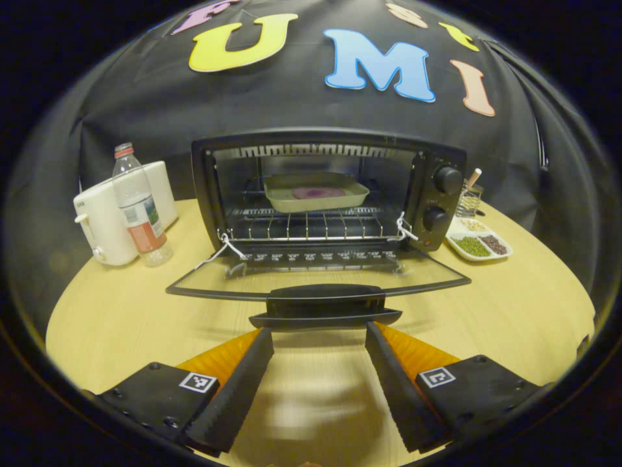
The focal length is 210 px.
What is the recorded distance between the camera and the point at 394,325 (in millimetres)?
208

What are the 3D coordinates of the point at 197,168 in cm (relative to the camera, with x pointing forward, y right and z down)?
(22.2, -14.3, -9.4)

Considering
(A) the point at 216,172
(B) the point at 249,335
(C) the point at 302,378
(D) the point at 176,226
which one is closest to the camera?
(B) the point at 249,335

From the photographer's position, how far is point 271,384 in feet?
0.476

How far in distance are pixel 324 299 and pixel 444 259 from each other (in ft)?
0.935

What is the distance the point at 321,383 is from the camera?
5.83 inches

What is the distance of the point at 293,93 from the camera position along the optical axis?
0.452 m

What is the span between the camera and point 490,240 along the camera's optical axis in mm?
330

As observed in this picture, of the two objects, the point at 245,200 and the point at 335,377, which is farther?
the point at 245,200

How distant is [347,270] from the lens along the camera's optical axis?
299 millimetres

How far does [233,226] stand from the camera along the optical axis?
0.310 metres

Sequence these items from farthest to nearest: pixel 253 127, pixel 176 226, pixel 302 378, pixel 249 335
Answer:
pixel 253 127 > pixel 176 226 > pixel 302 378 > pixel 249 335

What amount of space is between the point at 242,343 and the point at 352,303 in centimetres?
8.9

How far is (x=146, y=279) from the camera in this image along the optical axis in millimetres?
273

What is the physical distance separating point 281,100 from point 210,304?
575 millimetres

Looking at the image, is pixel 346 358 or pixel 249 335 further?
pixel 346 358

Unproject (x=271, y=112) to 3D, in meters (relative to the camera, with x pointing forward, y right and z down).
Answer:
(0.480, -0.111, -0.383)

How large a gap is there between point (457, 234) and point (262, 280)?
15.36 inches

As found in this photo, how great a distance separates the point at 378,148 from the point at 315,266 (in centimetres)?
20.2

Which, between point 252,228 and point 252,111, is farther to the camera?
point 252,111

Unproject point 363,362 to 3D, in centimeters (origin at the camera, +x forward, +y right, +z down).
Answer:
(16.8, 5.4, 14.8)

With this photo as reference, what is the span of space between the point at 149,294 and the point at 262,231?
230 millimetres

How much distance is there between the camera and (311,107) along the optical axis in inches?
19.03
